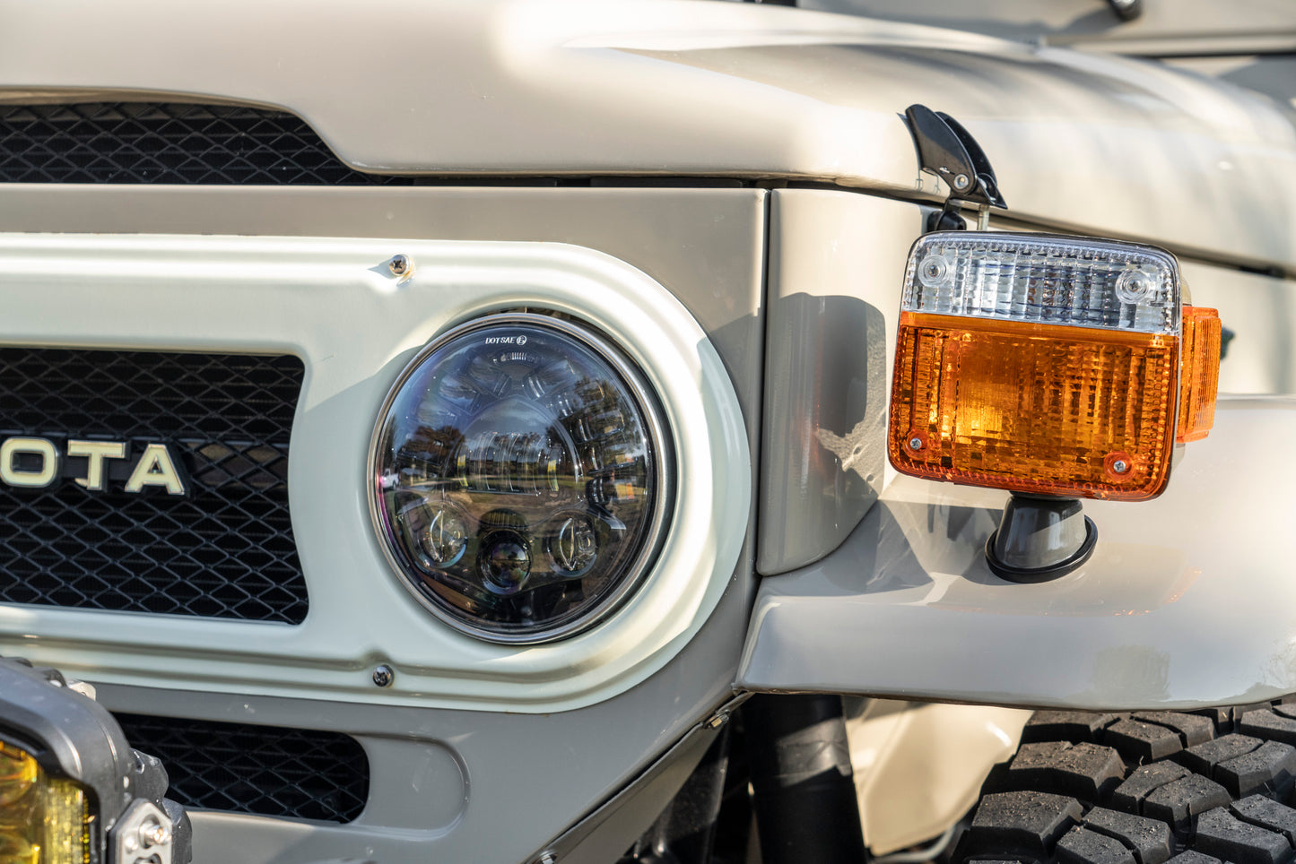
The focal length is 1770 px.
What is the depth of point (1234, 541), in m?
0.970
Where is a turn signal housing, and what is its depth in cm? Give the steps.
Location: (1048, 364)
Edges: (896, 354), (1217, 377)
Size in pixels = √((1217 - 896)² + (377 - 354)²) = 322 px
Actual size ≈ 16.9 cm
Distance from the camera = focal length × actual size / size in pixels = 1770 × 16.9 / 322 = 92.9 cm
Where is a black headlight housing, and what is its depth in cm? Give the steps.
Location: (520, 479)
Edges: (520, 313), (520, 642)
Size in pixels = 642 - 313 = 329 px
Actual size ≈ 18.2 cm
Distance from the camera = focal length × actual size / size in pixels = 1770 × 18.2 / 329 = 97.9 cm
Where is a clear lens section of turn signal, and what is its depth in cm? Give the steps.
Location: (1043, 280)
Edges: (908, 270), (1178, 293)
Size in pixels = √((1178 - 908)² + (293 - 270)²) = 271 px
Actual size ≈ 14.1 cm
Distance from the camera = focal length × actual size / size in pixels = 1770 × 14.1 / 271 = 92.1 cm
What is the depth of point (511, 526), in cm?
97.2
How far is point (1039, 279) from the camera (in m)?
0.922
